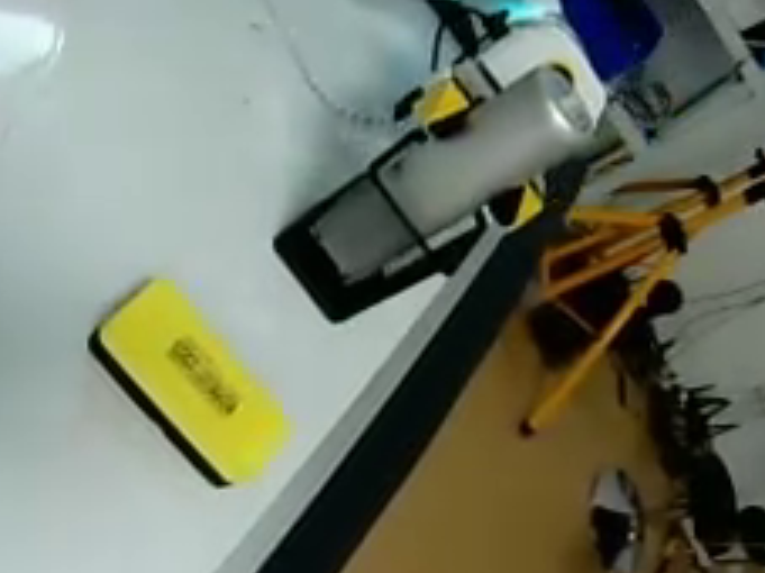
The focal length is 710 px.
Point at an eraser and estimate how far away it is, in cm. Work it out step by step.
Position in the image: (190, 382)
Endpoints: (118, 301), (268, 466)
Size in pixels = √((268 - 118)² + (466 - 301)²) = 223 px
True size ≈ 11.5 cm
Depth = focal length × true size / size in pixels = 710 × 11.5 / 223 = 36.6 cm
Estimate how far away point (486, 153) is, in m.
0.361
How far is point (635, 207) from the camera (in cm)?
219.8
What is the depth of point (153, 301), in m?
0.358
